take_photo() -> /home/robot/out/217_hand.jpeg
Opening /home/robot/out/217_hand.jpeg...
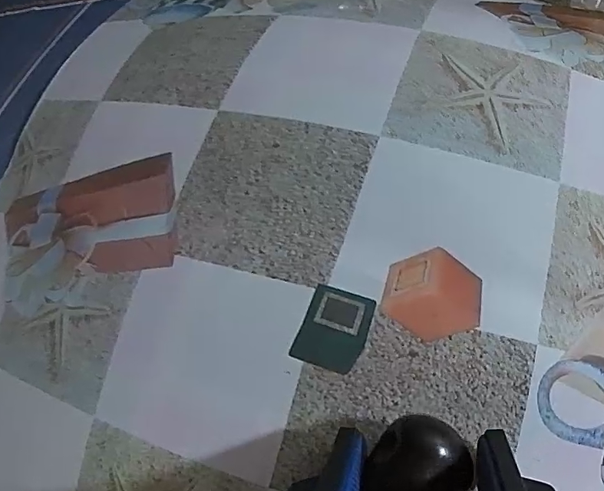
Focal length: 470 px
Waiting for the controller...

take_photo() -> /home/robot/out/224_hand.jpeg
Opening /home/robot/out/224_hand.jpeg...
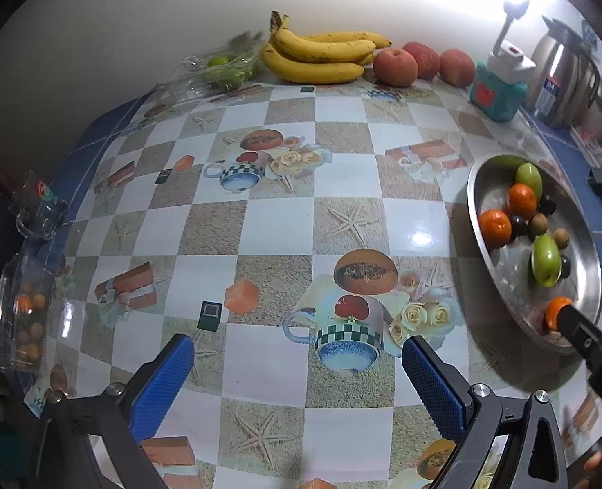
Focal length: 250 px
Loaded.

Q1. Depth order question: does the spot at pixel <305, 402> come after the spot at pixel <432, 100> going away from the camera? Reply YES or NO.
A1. NO.

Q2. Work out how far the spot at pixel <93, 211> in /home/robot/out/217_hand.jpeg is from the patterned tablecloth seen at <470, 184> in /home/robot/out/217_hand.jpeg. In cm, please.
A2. It's about 14.4 cm.

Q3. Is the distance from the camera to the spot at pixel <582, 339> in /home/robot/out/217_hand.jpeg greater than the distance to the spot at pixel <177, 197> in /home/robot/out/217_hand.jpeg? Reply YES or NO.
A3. NO.

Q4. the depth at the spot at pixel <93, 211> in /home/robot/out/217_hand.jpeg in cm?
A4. Close to 17.9 cm.

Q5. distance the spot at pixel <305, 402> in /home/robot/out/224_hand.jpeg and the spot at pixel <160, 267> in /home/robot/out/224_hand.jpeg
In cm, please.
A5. Around 18.5 cm, point to point.

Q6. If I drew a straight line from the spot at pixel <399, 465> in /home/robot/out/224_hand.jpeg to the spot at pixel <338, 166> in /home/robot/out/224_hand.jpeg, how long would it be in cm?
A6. ~28.3 cm

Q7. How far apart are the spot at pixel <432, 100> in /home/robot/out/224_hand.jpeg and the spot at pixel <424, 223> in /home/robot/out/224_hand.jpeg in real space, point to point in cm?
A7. ~24.3 cm

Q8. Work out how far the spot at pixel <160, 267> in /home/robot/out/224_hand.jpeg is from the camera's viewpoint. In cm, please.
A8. It's roughly 22.4 cm from the lens.

